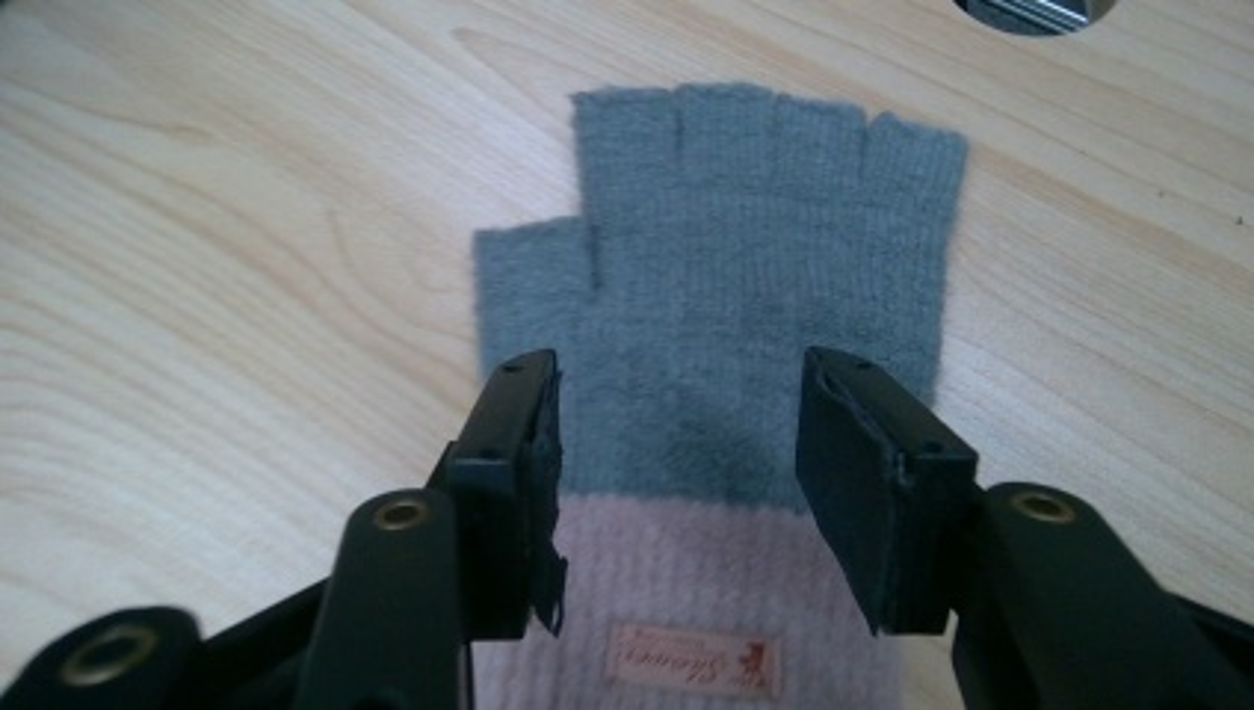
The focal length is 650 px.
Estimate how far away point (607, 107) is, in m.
0.162
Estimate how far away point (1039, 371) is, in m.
0.147
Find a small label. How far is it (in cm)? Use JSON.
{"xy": [717, 664], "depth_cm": 11.6}
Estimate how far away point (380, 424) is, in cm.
15.2
